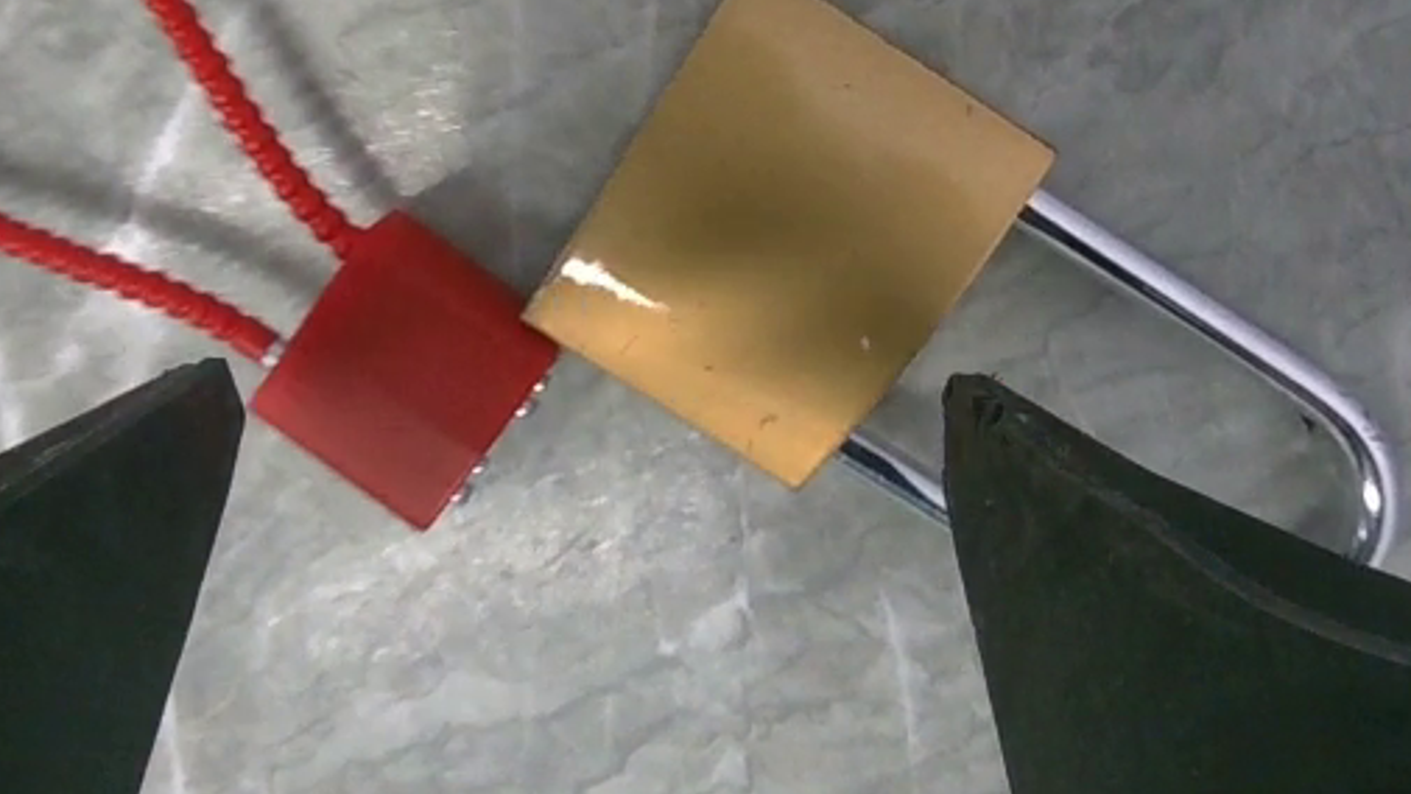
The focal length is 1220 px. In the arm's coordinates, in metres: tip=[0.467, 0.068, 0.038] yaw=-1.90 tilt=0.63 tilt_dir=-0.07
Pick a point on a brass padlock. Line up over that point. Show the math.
Brass padlock: at (789, 264)
Where the gripper would land: (597, 361)
Offset right in the picture ~ 0.025 m
Offset up in the picture ~ 0.015 m
Picture right, in the arm's axes = (cos(yaw), sin(yaw)) = (cos(-1.90), sin(-1.90)) = (-0.323, -0.946)
Picture up, in the arm's axes = (-sin(yaw), cos(yaw)) = (0.946, -0.323)
Move = offset right * picture right + offset up * picture up = 0.025 * (-0.323, -0.946) + 0.015 * (0.946, -0.323) = (0.006, -0.028) m
Target = tip + move = (0.467, 0.068) + (0.006, -0.028) = (0.473, 0.040) m
Length of the move = sqrt(0.006**2 + (-0.028)**2) = 0.029 m
Lined up before the move (within 0.02 m)? 0.029 >= 0.02, so no
